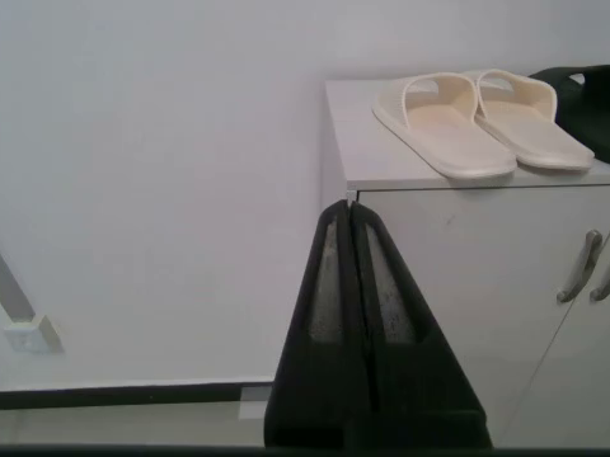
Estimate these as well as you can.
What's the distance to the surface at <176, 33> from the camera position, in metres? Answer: Estimated at 0.476 metres.
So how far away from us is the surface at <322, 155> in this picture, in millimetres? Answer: Looks like 565 millimetres.
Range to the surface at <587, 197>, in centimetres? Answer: Roughly 32.2 centimetres from the viewpoint.
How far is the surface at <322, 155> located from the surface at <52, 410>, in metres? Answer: roughly 0.784 metres
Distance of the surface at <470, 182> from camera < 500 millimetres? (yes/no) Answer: yes
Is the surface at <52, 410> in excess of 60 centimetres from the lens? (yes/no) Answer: yes
